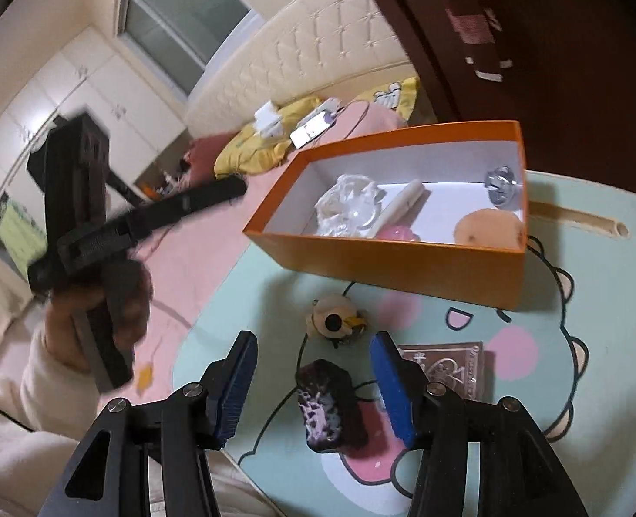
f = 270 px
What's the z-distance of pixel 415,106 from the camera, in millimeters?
624
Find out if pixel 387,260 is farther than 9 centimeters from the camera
yes
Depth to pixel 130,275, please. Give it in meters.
0.138
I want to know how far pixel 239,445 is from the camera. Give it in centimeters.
18.6
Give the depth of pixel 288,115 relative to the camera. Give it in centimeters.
85.5
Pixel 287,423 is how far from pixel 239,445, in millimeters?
57
